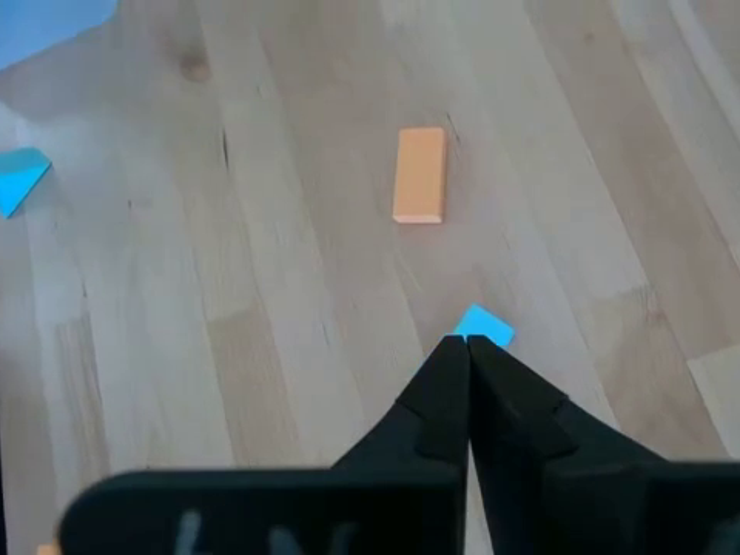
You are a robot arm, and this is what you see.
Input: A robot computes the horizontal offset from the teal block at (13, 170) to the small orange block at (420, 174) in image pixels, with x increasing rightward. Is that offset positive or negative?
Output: positive
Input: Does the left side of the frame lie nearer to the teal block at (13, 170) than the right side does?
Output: yes
